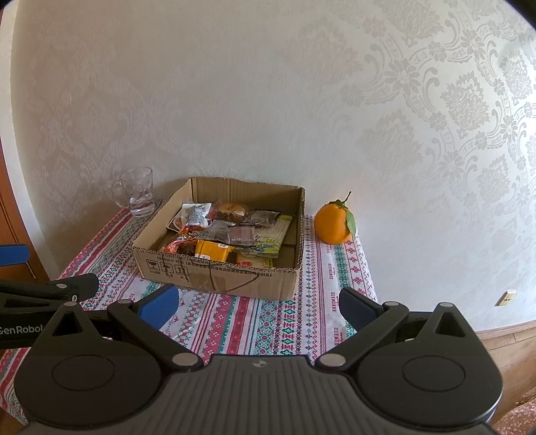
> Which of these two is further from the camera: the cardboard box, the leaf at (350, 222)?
the leaf
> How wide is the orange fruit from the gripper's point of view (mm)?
80 mm
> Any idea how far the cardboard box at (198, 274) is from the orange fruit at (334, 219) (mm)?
269 mm
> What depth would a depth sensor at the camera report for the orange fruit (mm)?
459 mm
